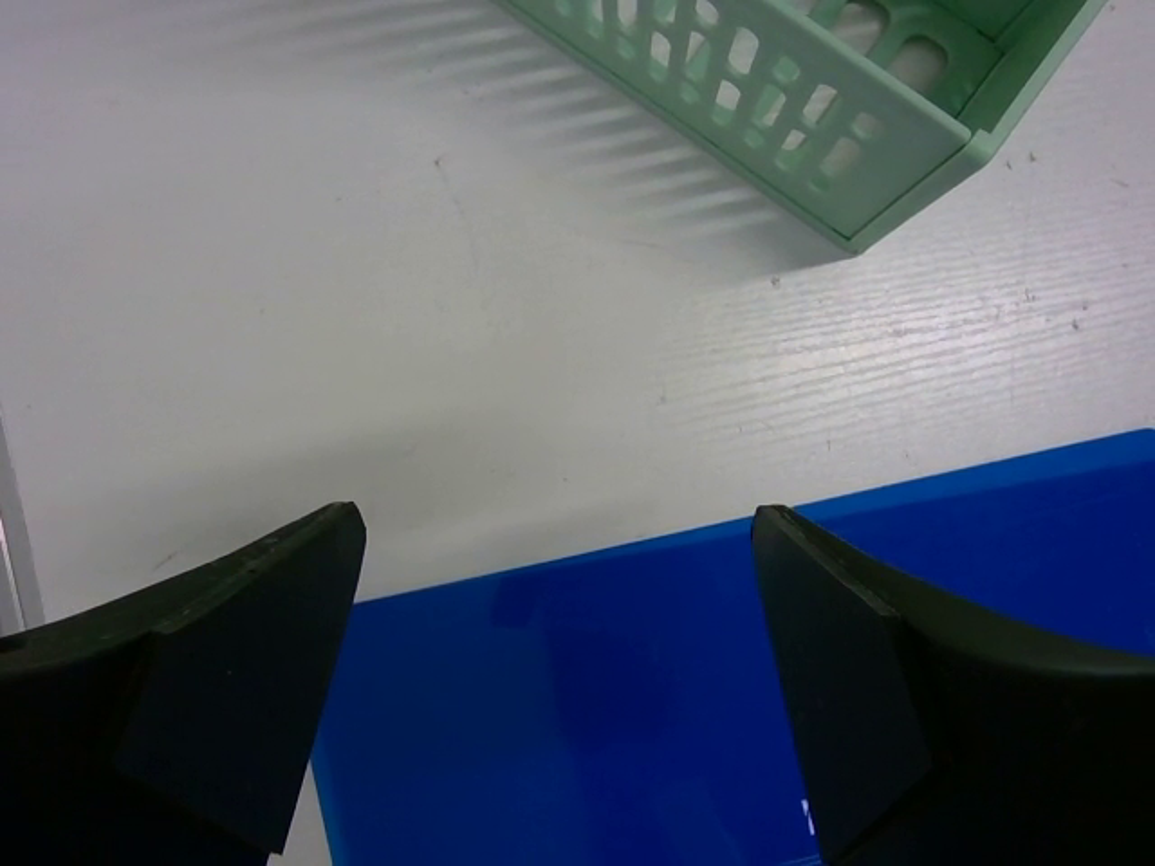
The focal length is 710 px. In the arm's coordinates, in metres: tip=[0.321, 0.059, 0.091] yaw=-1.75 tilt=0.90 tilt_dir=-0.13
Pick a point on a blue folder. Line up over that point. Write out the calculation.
Blue folder: at (580, 711)
Spot straight below the gripper: (581, 494)
Gap right in the picture: about -0.001 m
Gap up in the picture: about -0.074 m
Picture right, in the arm's axes = (cos(yaw), sin(yaw)) = (cos(-1.75), sin(-1.75)) = (-0.178, -0.984)
Picture up, in the arm's axes = (-sin(yaw), cos(yaw)) = (0.984, -0.178)
Move = gap right * picture right + gap up * picture up = -0.001 * (-0.178, -0.984) + (-0.074) * (0.984, -0.178) = (-0.073, 0.014) m
New position = tip + move = (0.321, 0.059) + (-0.073, 0.014) = (0.248, 0.073) m
Distance to move = sqrt((-0.073)^2 + 0.014^2) = 0.074 m
Lined up already (within 0.02 m)? 0.074 >= 0.02, so no
